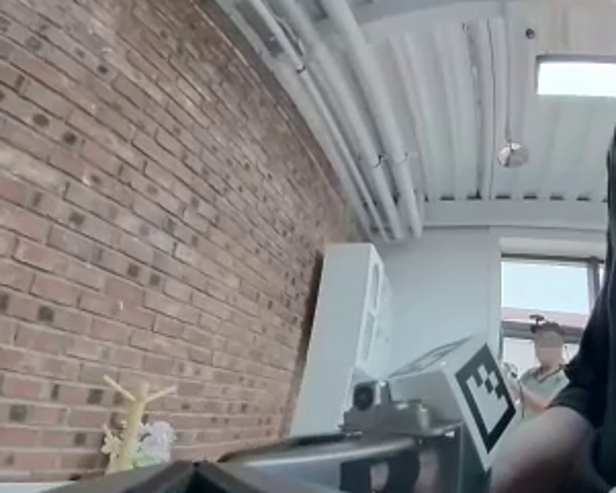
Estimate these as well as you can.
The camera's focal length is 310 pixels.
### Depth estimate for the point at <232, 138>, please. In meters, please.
Maybe 1.195 meters.

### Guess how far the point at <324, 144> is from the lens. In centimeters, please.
Depth: 209.0 centimeters.

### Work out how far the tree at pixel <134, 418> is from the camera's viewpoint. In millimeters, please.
It's about 345 millimeters away.

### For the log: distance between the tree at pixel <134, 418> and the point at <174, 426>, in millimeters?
The distance is about 589 millimeters.

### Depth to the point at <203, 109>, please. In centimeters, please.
105.0 centimeters, roughly.

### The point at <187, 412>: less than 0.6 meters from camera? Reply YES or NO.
NO

